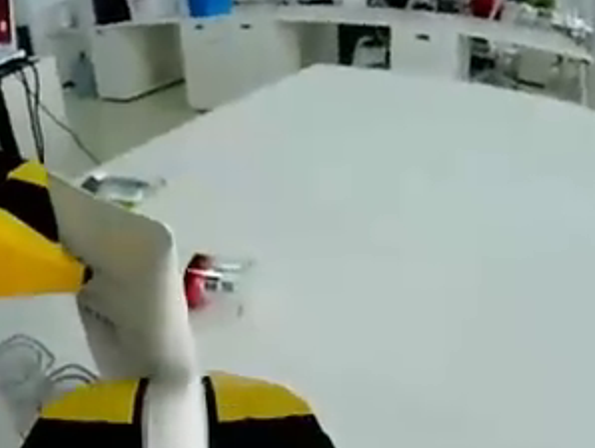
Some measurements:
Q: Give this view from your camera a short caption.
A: Gripper over a white lab-style table
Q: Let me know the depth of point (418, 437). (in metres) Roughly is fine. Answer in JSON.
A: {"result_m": 0.2}
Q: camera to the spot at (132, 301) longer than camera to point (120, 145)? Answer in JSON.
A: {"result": false}
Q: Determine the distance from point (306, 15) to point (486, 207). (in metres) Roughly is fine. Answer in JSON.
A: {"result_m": 2.6}
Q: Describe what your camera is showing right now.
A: A gripper with yellow and black parts is over a white table holding a blurry red and clear item and another shiny item, with white cabinets and counters in the background.
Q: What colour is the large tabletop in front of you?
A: White
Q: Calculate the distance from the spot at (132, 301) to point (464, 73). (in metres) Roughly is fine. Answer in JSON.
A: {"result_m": 2.9}
